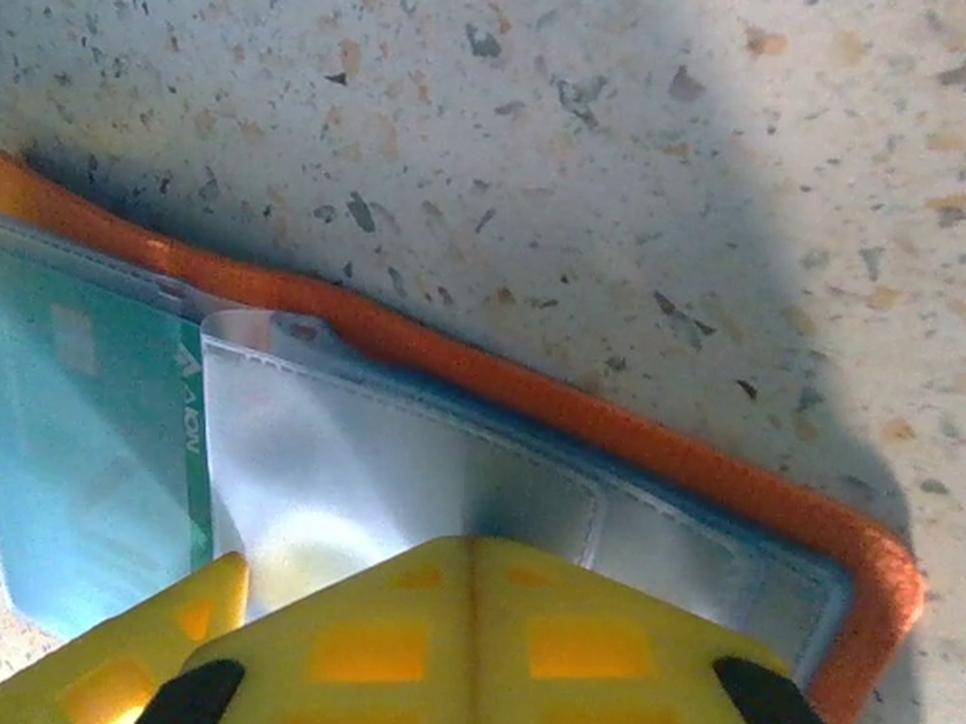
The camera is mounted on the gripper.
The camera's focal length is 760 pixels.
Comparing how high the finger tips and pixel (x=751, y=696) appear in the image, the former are higher.
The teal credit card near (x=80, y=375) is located 7.1 centimetres from the end effector's fingertips.
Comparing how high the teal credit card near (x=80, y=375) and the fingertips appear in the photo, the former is higher.
